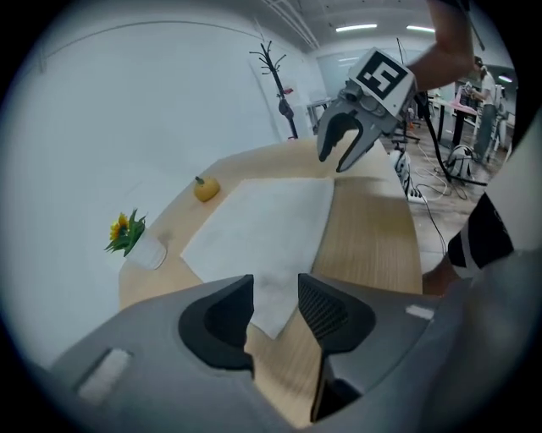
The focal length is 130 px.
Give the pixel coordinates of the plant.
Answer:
(127,233)

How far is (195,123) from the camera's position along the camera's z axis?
0.678 m

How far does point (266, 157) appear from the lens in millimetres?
503

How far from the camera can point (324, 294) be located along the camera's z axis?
6.3 centimetres

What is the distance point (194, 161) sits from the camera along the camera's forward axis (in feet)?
2.424

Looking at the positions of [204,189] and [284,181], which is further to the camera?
[204,189]

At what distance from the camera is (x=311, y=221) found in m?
0.208

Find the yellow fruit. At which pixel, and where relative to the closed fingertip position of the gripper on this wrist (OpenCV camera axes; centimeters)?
(207,188), offset (-23.3, -13.9, 29.4)

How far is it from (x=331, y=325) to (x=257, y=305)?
0.120 meters

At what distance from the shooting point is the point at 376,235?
0.486 ft

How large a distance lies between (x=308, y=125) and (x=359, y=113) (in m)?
2.015

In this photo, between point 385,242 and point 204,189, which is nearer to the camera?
point 385,242

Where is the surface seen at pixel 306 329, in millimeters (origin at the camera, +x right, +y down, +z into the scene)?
(37, 128, 109)

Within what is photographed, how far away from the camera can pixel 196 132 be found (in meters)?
0.701

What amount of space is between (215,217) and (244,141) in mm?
1019

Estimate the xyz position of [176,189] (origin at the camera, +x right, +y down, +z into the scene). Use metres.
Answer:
(-0.594, -0.149, 0.671)

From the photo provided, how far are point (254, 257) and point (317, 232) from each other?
108mm

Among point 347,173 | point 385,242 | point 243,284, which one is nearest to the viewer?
point 243,284

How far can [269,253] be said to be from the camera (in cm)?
19.6
